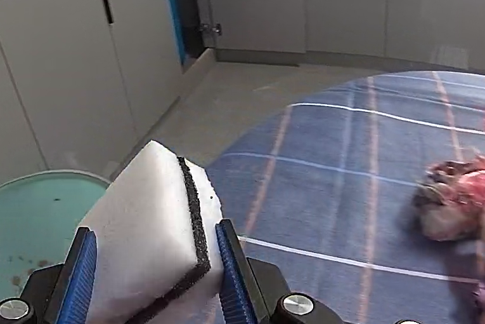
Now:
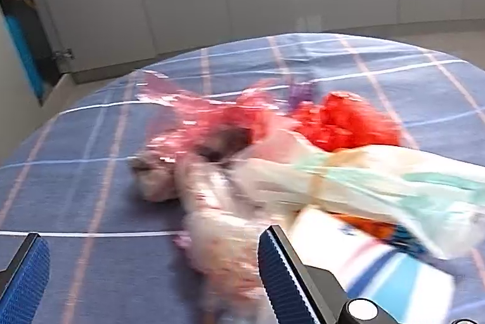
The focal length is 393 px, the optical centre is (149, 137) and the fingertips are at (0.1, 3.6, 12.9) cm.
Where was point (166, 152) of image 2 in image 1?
[467, 191]
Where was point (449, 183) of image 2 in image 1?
out of view
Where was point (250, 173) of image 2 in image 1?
out of view
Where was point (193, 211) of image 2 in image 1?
out of view
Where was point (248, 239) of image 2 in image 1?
out of view
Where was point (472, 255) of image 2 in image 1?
out of view
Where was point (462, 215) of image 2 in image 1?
out of view
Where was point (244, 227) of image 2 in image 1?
out of view
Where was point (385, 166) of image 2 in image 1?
out of view
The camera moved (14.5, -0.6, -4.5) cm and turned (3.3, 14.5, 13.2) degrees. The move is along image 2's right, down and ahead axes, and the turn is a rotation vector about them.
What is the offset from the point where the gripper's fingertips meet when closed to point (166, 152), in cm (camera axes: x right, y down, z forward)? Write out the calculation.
In image 1: (467, 191)
Lens distortion: too large to triangulate
Depth by eye: about 27.3 cm
Right of the camera = (x - centre x) * depth / focal length = (166 - 149) * 27.3 / 393 = 1.2 cm
Down from the camera = (y - centre y) * depth / focal length = (152 - 137) * 27.3 / 393 = 1.0 cm
From the fingertips = (right, down, depth) - fingertips = (1.2, 1.0, 27.3) - (0.1, 3.6, 12.9) = (1.1, -2.6, 14.4) cm
If I closed now, would that point be between the fingertips? no
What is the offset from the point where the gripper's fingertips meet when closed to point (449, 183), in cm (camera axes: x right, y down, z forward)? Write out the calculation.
In image 1: out of view, so can't triangulate
Depth by eye: about 14.3 cm
Right of the camera: about 14.1 cm
Down from the camera: about 2.2 cm
From the fingertips = (right, down, depth) - fingertips = (14.1, 2.2, 14.3) - (0.1, 3.6, 12.9) = (14.0, -1.4, 1.4) cm
If I closed now, would that point be between the fingertips? no
